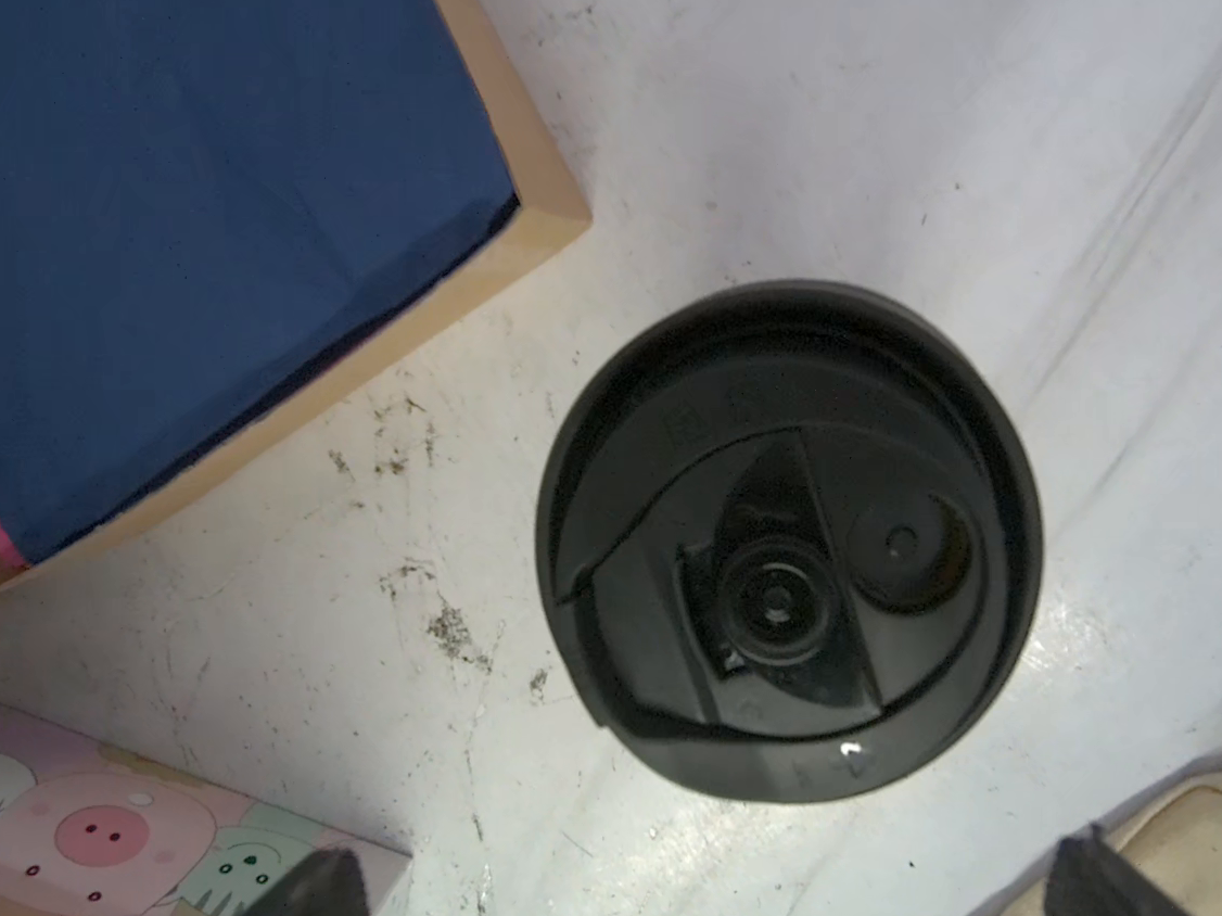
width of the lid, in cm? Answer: Just about 8.1 cm.
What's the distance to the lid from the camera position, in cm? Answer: Depth: 11.3 cm.
